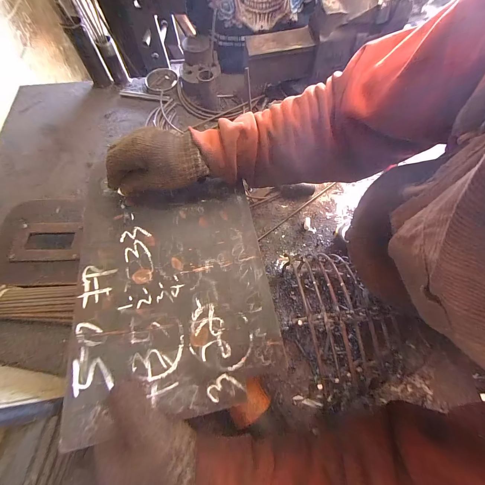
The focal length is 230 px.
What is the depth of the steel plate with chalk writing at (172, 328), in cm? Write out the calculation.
Endpoints: (94, 172), (94, 442)
True size ≈ 38.5 cm
Size in the image = 442 - 172 = 270 px
Distance from the camera = focal length * true size / size in the image = 230 * 38.5 / 270 = 32.8 cm
